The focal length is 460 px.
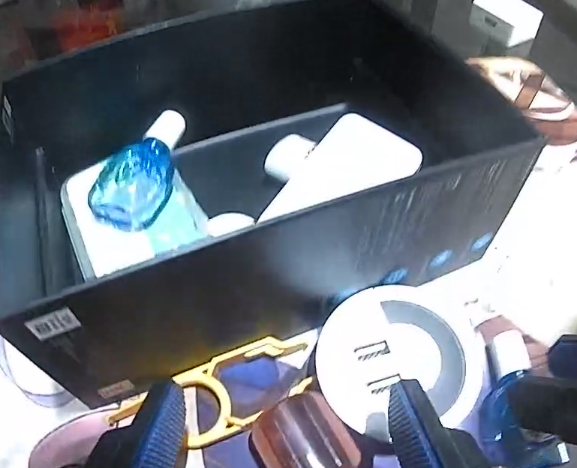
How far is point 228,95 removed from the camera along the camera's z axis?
21.5 cm

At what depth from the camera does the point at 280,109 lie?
0.235 metres

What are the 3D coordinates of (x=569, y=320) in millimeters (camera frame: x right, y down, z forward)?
(125, 36, 176)

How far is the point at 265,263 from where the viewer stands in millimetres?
125

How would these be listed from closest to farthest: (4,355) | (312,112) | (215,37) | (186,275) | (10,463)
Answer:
(186,275), (10,463), (4,355), (215,37), (312,112)

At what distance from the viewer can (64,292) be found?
10.0 cm

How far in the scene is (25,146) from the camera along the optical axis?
0.171m

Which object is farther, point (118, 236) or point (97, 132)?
point (97, 132)

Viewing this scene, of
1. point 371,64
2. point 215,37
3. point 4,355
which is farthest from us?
point 371,64

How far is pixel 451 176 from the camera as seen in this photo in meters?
0.129

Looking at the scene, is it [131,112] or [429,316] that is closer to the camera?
[429,316]

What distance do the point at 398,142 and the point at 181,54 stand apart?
0.100 m

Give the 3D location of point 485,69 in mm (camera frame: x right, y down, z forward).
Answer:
(138, -118, 291)

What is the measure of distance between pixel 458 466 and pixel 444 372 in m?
0.070

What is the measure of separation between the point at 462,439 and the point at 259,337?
88 mm

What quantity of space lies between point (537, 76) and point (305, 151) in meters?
0.214

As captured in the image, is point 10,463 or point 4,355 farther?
point 4,355

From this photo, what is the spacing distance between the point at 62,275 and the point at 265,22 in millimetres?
137

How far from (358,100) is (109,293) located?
18.0cm

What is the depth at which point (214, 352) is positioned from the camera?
0.155 meters

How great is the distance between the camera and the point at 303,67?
0.723ft

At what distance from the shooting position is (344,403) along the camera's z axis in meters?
0.139

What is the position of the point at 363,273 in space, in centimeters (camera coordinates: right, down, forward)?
(2.5, 1.3, 15.4)
